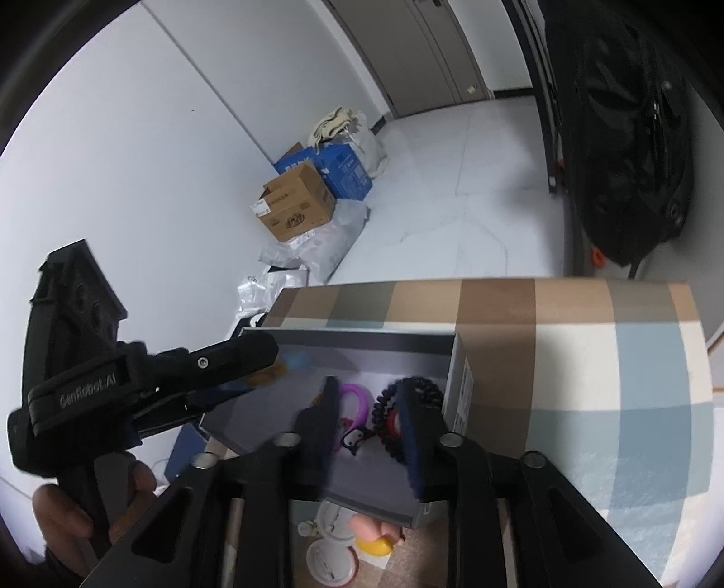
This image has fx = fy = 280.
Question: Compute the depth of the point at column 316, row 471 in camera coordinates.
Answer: approximately 65 mm

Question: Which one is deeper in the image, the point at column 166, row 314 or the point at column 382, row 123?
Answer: the point at column 382, row 123

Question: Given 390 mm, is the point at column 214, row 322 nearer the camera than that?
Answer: nope

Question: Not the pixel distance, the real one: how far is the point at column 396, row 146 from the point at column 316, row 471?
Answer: approximately 1886 mm

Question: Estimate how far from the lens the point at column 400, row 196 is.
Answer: approximately 1165 mm

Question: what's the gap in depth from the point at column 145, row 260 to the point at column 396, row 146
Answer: approximately 867 mm

